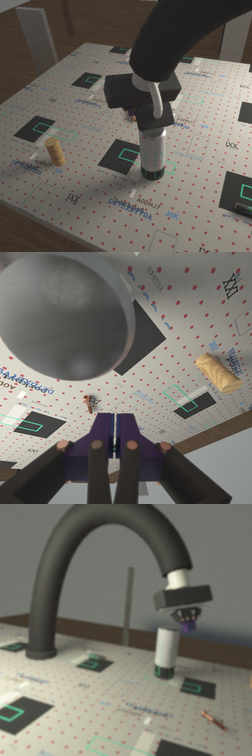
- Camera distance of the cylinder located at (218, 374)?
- 213 millimeters.
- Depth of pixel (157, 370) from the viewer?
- 255 millimeters.
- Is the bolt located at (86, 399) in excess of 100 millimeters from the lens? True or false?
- True.
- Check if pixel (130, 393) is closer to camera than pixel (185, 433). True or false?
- True.
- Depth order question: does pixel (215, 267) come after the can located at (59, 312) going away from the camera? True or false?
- True.
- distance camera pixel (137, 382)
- 266 millimeters.
